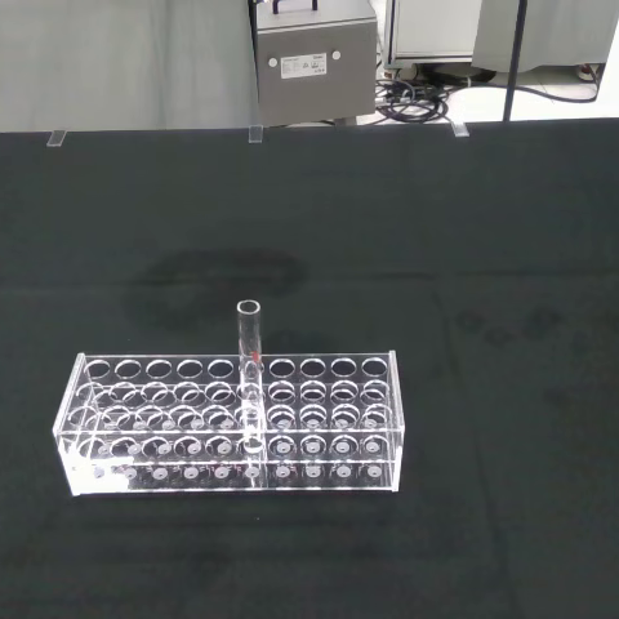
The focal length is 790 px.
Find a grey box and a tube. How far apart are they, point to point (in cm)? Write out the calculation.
Grey box: pixel (314, 58), depth ≈ 191.2 cm
Tube: pixel (250, 374), depth ≈ 57.0 cm
Offset across the image ≈ 66.0 cm
Depth offset = 191.2 - 57.0 = 134.2 cm
Straight-line distance = sqrt(offset across the image^2 + depth offset^2) = sqrt(66.0^2 + 134.2^2) = 149.6 cm
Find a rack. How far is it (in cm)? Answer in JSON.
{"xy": [230, 427], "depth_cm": 59.8}
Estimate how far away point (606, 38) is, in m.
2.253
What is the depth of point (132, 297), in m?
0.784
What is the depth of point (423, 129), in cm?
105.7
